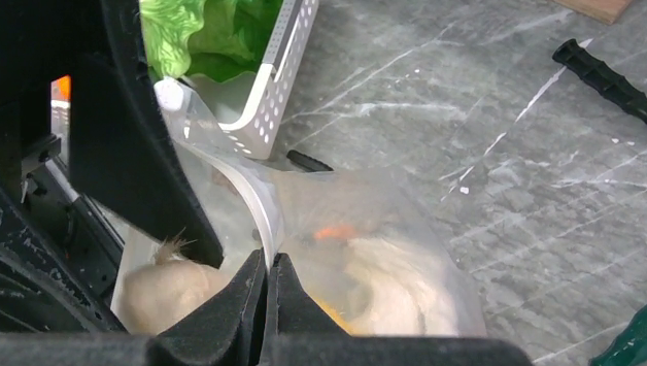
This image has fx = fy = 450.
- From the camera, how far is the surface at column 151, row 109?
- About 159 millimeters.
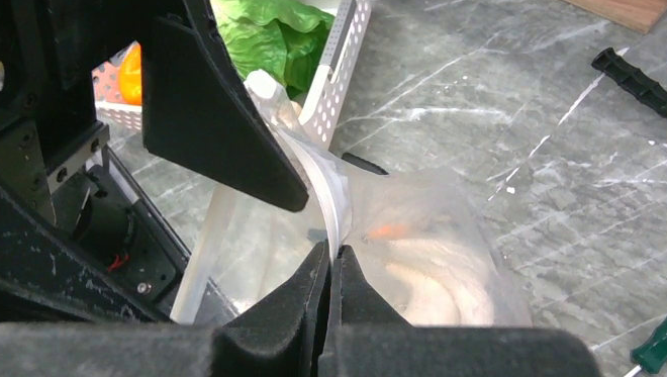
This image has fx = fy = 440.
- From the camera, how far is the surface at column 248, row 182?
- About 196 millimeters.
